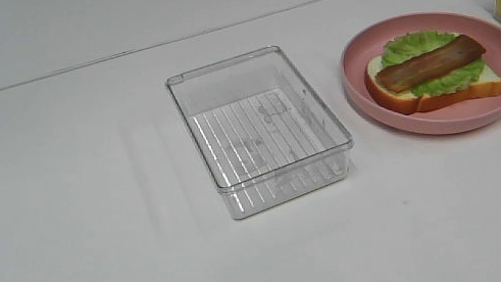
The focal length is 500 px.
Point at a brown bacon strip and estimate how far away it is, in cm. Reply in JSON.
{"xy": [432, 64], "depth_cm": 55.3}
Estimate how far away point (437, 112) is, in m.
0.551
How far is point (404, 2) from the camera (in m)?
0.721
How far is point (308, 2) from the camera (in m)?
0.735
